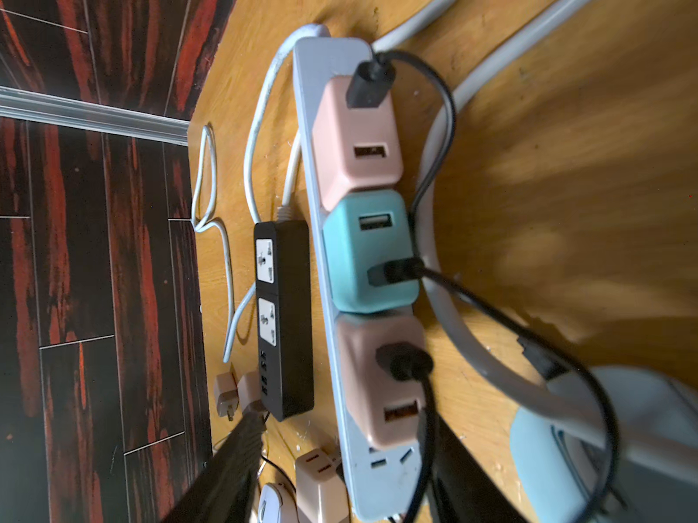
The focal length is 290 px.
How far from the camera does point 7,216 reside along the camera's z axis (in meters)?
0.49

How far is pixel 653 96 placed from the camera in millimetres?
89

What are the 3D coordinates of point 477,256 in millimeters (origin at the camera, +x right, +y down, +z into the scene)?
(56, -2, 133)

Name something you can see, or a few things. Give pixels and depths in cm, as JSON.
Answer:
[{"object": "pink charger", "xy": [380, 399], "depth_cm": 9.6}]

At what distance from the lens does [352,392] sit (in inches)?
4.09

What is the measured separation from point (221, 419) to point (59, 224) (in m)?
0.48

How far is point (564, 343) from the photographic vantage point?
110mm

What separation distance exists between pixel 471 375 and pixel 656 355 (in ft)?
0.21

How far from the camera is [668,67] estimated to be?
0.09 meters

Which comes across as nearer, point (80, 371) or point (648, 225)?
point (648, 225)

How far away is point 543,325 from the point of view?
0.12 metres

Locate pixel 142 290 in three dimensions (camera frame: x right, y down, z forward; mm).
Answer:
(-456, 60, 618)

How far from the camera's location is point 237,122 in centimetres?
36.2

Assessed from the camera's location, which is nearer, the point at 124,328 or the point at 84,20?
the point at 84,20

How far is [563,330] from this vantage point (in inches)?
4.33

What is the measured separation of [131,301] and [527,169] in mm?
735

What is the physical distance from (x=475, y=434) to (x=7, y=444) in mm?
769

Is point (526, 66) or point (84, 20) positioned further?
point (84, 20)
